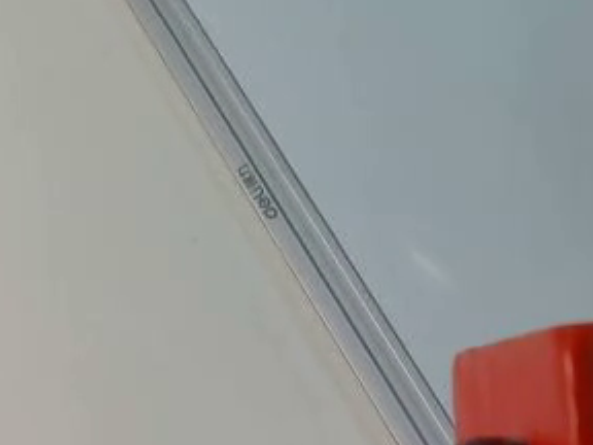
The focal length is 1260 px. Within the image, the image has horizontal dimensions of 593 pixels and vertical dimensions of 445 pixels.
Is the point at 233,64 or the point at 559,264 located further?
the point at 233,64

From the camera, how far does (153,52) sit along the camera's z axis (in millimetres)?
446

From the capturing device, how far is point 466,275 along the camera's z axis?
1.328 ft

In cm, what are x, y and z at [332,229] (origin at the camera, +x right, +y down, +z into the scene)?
(1.2, 0.2, 41.4)

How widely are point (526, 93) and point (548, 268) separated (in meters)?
0.064

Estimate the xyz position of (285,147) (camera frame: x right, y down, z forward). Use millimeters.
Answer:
(-4, -25, 426)

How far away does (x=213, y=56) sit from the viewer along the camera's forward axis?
0.441m

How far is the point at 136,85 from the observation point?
1.448 feet

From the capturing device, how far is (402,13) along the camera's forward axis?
443mm

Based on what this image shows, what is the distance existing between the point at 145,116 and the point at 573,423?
0.340 meters

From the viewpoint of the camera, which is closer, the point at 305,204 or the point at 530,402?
the point at 530,402

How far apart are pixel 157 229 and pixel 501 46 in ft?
0.441

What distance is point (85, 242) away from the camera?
0.419m

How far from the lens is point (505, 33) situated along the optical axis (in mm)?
437

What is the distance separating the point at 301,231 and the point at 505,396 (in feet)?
0.929

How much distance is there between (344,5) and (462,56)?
0.046 m

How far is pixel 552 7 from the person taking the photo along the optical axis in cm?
44.0

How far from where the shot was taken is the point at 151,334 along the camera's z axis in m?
0.405

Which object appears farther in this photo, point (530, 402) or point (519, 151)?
point (519, 151)

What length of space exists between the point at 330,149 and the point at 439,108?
4.0 centimetres

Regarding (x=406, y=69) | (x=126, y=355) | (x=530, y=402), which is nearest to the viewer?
(x=530, y=402)

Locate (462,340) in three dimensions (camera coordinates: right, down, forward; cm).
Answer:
(5.2, 3.7, 39.6)

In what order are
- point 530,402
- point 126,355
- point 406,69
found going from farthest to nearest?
point 406,69, point 126,355, point 530,402
